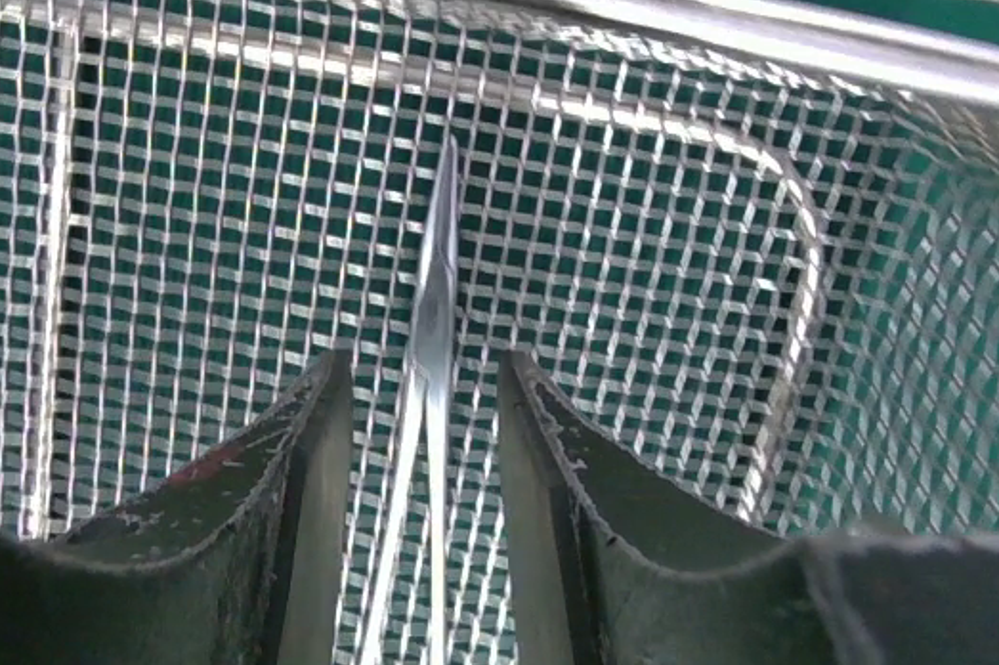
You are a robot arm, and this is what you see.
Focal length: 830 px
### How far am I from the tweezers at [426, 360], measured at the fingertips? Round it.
2 centimeters

